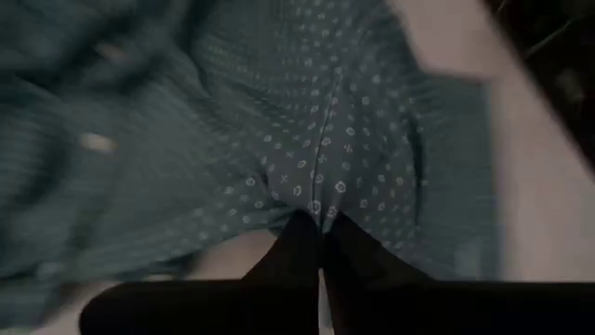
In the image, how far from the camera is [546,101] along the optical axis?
23.0 cm

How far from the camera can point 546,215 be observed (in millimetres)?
218

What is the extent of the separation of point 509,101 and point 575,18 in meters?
0.062

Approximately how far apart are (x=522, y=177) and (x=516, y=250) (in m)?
0.054

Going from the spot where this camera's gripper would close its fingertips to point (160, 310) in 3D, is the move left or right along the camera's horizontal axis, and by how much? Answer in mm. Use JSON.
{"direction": "left", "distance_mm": 27}

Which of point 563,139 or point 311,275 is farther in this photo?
point 563,139

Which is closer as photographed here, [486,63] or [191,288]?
[191,288]

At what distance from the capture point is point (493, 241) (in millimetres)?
214

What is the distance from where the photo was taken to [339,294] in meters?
0.080

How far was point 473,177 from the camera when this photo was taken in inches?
8.73

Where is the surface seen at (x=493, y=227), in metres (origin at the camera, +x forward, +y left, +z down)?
(0.216, -0.140, 0.041)

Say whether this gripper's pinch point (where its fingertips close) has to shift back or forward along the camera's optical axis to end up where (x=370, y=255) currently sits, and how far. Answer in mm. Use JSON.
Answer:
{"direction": "back", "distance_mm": 40}

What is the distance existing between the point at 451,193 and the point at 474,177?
0.023m

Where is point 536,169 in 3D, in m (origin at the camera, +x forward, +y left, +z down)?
(0.223, -0.177, -0.001)

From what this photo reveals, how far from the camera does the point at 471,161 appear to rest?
0.224m

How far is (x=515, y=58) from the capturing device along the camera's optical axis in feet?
0.775

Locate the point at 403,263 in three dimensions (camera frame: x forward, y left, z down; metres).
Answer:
(0.066, -0.023, 0.021)

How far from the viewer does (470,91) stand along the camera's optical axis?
233mm

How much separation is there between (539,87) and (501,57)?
3.7 centimetres

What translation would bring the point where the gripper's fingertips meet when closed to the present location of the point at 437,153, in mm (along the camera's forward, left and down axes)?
(110, -90, -32)

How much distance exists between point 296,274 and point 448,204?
0.617 ft

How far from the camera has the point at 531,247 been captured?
0.704ft

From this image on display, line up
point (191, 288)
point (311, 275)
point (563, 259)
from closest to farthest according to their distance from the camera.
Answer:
1. point (191, 288)
2. point (311, 275)
3. point (563, 259)

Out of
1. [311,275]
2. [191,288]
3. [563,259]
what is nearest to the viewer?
[191,288]

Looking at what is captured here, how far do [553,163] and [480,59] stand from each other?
97 mm

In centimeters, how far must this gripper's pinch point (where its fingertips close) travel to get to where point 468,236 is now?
15.3

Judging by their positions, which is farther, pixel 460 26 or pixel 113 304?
pixel 460 26
